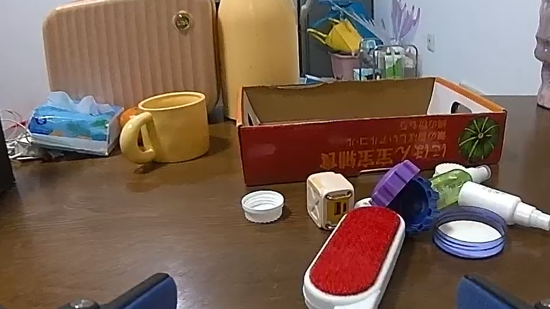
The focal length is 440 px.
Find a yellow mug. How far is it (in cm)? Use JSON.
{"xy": [170, 134], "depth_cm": 56.0}
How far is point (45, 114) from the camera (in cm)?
56.8
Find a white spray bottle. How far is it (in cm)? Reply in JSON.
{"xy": [503, 202], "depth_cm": 39.4}
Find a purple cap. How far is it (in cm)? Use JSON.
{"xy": [393, 182], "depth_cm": 38.1}
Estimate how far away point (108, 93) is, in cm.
68.3
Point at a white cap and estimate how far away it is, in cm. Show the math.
Pixel: (262, 205)
Edges: (241, 207), (283, 207)
Apparent span = 283 - 241 = 42 px
Real span ~ 4.0 cm
Depth = focal length * real span / apparent span = 440 * 4.0 / 42 = 41.9 cm
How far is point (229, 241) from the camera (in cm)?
39.1
